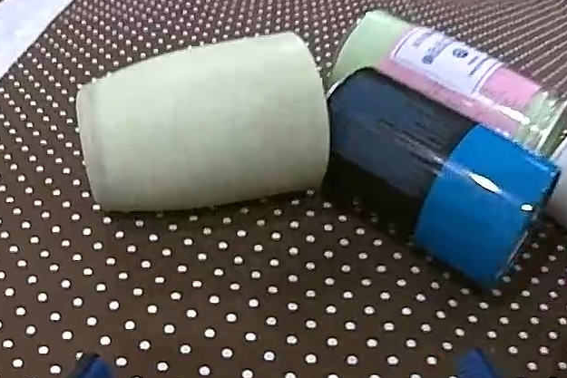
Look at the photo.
Query: Suppose the pink-and-green labelled cup at 452,74 stays put and the pale green cup at 207,138 is blown away from it. Would the pale green cup at 207,138 drift to the right in the photo?
Result: no
Query: To crop the pink-and-green labelled cup at 452,74 out of the photo while keeping the blue cup at 443,174, which edge should you trim from: bottom or top?
Result: top
Query: If the blue cup at 443,174 were spun around to face directly toward the pale green cup at 207,138, which side of the picture would it be facing, right or left?
Result: left
Query: Going from the bottom of the image toward the top, which do you get to later: the pink-and-green labelled cup at 452,74 or the pale green cup at 207,138?
Result: the pink-and-green labelled cup
Query: Suppose someone pokes the pink-and-green labelled cup at 452,74 so it slides right in the picture; does it go toward the centre or away from the centre of the frame?
Result: away from the centre
Query: Which side should I shove the blue cup at 443,174 from, right or left, so it slides out of the frame across the closer side edge?
Result: left
